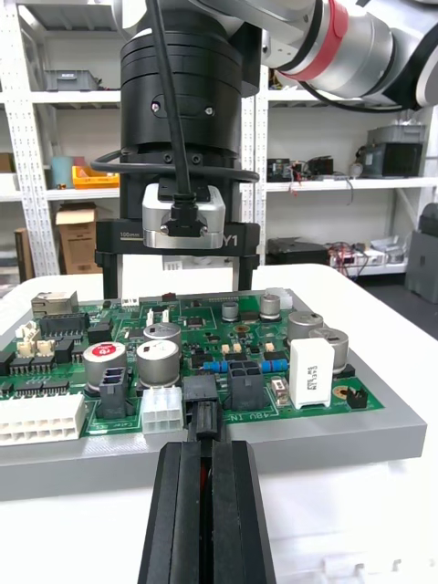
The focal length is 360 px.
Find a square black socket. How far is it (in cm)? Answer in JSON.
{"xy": [245, 383], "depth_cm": 14.4}
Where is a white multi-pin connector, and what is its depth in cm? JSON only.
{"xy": [162, 409], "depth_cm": 13.4}
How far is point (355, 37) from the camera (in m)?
0.344
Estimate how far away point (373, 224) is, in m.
2.871
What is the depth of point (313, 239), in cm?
286.3
